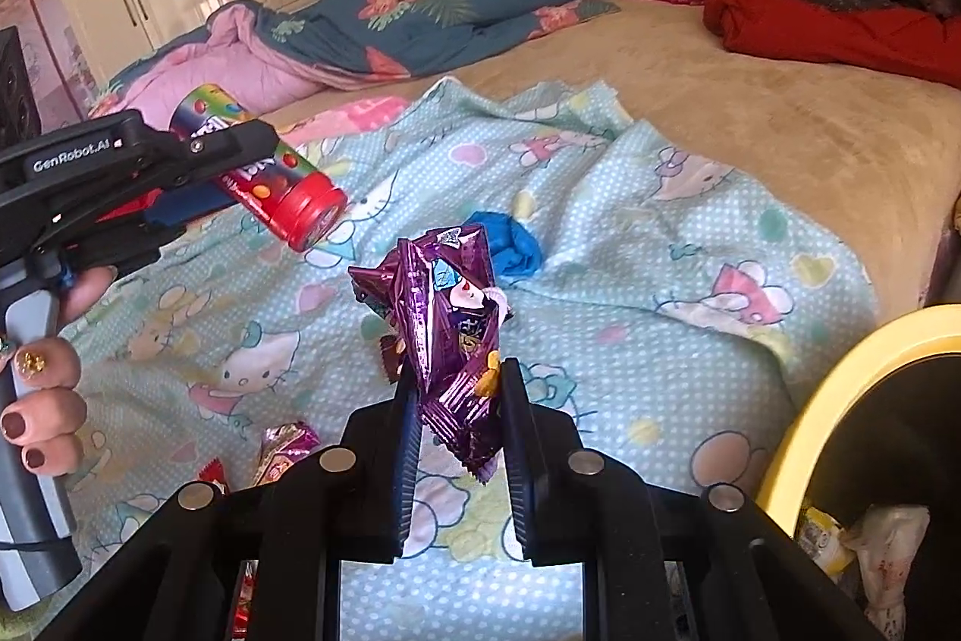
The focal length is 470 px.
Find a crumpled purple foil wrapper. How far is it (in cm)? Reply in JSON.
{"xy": [450, 328], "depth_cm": 11.1}
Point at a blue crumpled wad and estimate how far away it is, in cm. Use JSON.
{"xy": [507, 245], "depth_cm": 31.8}
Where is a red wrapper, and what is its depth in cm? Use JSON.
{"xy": [212, 472], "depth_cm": 24.1}
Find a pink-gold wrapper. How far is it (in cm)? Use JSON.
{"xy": [287, 442], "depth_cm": 22.5}
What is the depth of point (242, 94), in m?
1.042
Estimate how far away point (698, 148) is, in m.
0.399
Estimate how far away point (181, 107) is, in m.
0.178
